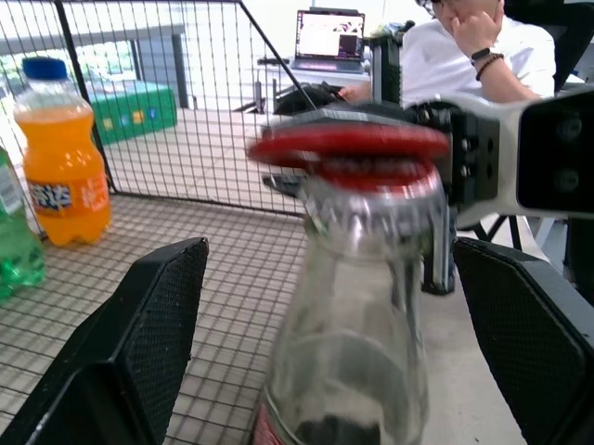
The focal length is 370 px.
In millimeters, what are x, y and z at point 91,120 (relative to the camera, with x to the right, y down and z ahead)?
(-178, -88, 314)

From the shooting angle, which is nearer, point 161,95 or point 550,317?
point 550,317

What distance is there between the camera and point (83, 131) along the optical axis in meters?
0.306

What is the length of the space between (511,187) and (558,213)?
20 millimetres

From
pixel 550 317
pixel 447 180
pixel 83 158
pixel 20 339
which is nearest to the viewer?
pixel 550 317

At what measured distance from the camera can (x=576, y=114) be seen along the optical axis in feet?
0.417

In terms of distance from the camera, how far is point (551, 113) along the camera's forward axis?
0.134m

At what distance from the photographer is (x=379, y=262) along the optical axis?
89mm

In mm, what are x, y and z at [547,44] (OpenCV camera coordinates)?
(596, -426, 870)

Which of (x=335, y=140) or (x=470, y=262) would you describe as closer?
(x=335, y=140)

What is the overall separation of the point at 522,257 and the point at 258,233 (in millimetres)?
300

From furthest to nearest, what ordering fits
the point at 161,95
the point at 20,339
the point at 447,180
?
the point at 161,95, the point at 20,339, the point at 447,180

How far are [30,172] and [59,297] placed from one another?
0.106 metres

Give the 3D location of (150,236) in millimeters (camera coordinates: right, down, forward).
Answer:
(-143, 14, 358)

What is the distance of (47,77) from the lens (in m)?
0.281

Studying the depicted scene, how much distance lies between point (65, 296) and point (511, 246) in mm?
395

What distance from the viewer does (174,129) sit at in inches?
25.78

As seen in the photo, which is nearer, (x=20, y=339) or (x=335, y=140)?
(x=335, y=140)

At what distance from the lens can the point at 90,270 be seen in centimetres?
31.2

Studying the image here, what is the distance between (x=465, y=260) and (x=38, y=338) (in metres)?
0.275

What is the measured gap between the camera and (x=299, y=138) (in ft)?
0.249

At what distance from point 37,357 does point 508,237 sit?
1.327ft

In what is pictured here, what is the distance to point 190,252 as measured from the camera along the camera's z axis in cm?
9.1
